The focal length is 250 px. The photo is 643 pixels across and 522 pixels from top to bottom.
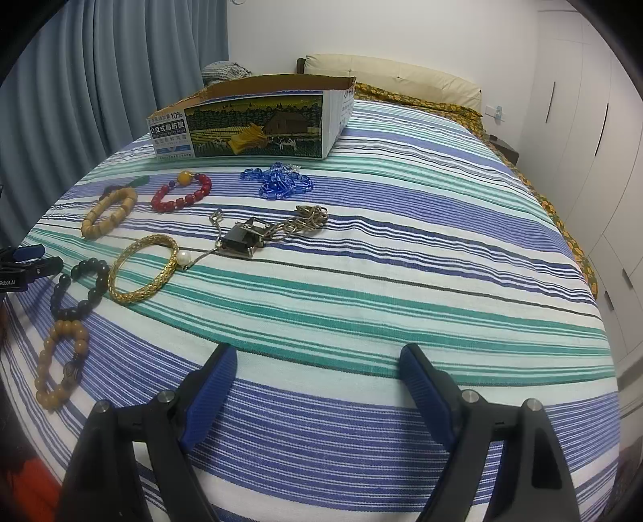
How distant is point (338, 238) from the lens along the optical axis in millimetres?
172

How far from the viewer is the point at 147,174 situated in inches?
10.94

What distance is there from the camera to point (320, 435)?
0.09m

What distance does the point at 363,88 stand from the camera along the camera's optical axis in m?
1.62

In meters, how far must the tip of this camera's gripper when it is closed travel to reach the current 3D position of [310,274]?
0.04

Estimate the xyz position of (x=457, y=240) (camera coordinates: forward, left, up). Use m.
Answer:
(0.173, -0.112, 0.030)

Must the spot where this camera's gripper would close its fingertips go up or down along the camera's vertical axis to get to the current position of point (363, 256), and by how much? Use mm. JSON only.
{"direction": "up", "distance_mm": 50}

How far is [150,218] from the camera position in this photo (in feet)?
0.66

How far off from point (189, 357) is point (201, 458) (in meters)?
0.05

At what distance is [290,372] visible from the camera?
4.37 inches

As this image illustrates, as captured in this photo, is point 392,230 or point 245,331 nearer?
point 245,331

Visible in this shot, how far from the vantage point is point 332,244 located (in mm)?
168

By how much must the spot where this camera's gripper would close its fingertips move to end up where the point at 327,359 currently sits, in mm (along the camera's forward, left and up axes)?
(-14, -4, -3)

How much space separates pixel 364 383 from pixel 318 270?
7.4 cm

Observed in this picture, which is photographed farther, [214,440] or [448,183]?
[448,183]

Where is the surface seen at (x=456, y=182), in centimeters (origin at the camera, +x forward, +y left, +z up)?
(24.1, -16.3, 11.1)

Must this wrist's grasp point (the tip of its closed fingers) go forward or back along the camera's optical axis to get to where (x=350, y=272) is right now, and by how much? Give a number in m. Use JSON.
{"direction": "forward", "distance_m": 0.022}

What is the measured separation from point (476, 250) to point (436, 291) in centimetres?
6.6

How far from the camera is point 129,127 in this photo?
102.0 centimetres

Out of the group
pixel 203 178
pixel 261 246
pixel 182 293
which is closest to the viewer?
pixel 182 293

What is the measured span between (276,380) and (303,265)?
74mm

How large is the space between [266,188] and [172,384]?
180 millimetres

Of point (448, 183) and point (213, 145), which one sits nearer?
point (448, 183)

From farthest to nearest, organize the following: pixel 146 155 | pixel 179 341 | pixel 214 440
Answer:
pixel 146 155 > pixel 179 341 > pixel 214 440

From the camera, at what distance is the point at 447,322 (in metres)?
0.13

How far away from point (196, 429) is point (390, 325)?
0.343 ft

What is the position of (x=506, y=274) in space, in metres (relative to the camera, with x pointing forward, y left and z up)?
(0.149, -0.146, 0.002)
